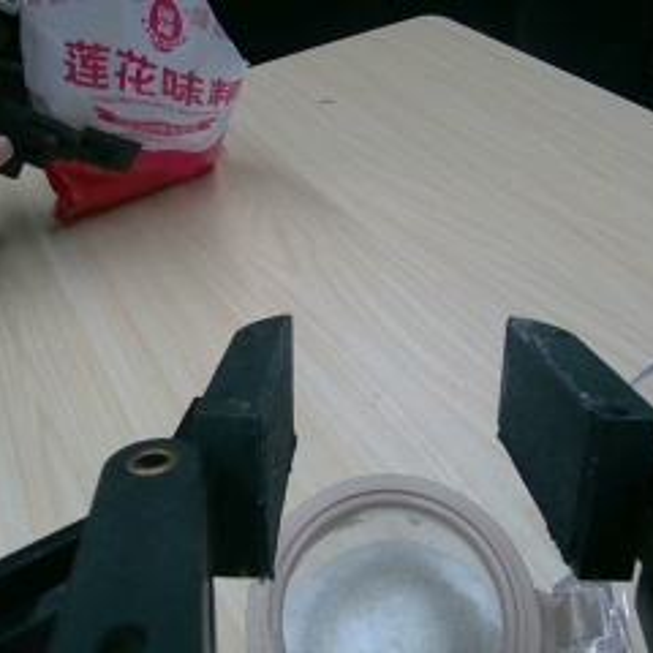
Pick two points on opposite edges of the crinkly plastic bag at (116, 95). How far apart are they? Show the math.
True size ≈ 12.7 cm
Opposite edges: (46, 111), (245, 67)
Apparent size = √((245 - 46)² + (111 - 67)²) = 204 px
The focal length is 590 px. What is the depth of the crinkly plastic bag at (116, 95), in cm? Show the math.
Distance from the camera = focal length · true size / apparent size = 590 · 12.7 / 204 = 36.7 cm
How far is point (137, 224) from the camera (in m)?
0.428
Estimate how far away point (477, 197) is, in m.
0.435
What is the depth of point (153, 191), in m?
0.453
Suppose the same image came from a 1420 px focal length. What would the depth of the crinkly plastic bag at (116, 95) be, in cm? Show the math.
Distance from the camera = focal length · true size / apparent size = 1420 · 12.7 / 204 = 88.4 cm
